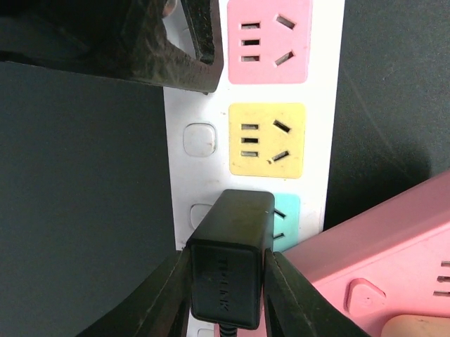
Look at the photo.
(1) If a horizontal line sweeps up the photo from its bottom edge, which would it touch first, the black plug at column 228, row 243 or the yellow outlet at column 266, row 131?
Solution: the black plug
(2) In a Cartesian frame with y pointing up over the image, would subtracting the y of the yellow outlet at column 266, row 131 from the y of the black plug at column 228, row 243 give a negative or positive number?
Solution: negative
